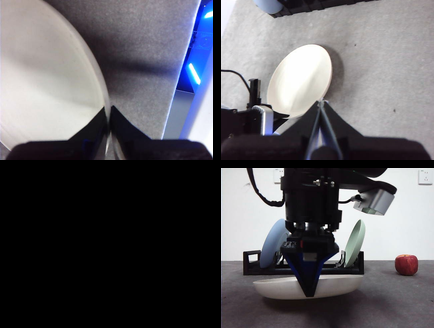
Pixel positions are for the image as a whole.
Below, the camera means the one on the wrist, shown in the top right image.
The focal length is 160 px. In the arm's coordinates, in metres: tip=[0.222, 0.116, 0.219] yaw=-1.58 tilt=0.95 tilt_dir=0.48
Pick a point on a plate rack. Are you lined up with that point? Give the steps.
Plate rack: at (323, 2)
Spot straight below the gripper: (386, 128)
Offset right in the picture ≈ -0.109 m
Offset up in the picture ≈ 0.333 m
Picture right, in the arm's axes = (cos(yaw), sin(yaw)) = (cos(-1.58), sin(-1.58)) = (-0.009, -1.000)
Picture up, in the arm's axes = (-sin(yaw), cos(yaw)) = (1.000, -0.009)
Move = offset right × picture right + offset up × picture up = -0.109 × (-0.009, -1.000) + 0.333 × (1.000, -0.009) = (0.334, 0.106) m
Target = tip + move = (0.222, 0.116) + (0.334, 0.106) = (0.556, 0.222) m
Length of the move = √(0.334² + 0.106²) = 0.350 m
Lined up (within 0.02 m)? 0.350 ≥ 0.02, so no
